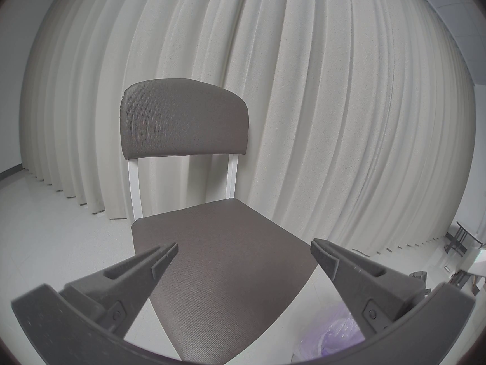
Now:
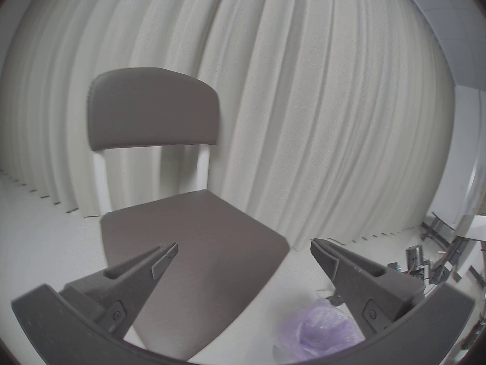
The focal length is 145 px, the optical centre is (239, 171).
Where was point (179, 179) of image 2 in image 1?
[206, 188]
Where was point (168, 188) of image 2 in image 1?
[196, 196]
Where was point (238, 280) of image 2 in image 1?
[269, 291]
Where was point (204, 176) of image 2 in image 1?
[232, 184]
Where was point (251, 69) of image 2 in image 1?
[277, 78]
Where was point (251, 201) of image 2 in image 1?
[278, 209]
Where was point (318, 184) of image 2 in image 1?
[345, 193]
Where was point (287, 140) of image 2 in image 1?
[314, 148]
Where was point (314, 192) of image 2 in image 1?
[341, 202]
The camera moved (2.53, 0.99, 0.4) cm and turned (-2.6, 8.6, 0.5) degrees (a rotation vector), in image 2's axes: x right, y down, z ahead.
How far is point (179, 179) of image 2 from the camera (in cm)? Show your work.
In image 1: (206, 188)
Lens distortion: small
Corrected for the turn = (206, 188) rotated by (2.6, -8.6, -0.5) degrees = (182, 182)
Parallax in x = 182 - 179 = 3 px, too small to triangulate
Estimated depth ≈ 68.0 cm
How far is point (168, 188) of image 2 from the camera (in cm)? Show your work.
In image 1: (196, 196)
Lens distortion: small
Corrected for the turn = (196, 196) rotated by (2.6, -8.6, -0.5) degrees = (172, 191)
Parallax in x = 172 - 168 = 4 px, too small to triangulate
Estimated depth ≈ 63.7 cm
